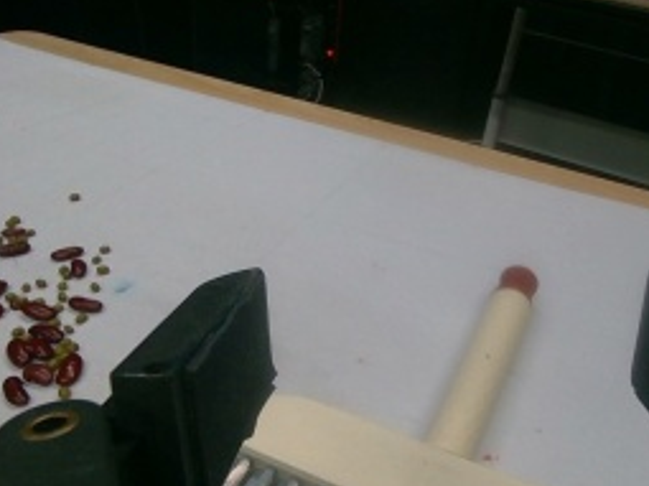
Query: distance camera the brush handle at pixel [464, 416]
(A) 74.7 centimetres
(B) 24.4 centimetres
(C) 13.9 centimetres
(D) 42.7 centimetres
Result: B
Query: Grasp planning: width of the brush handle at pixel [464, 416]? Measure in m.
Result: 0.022 metres
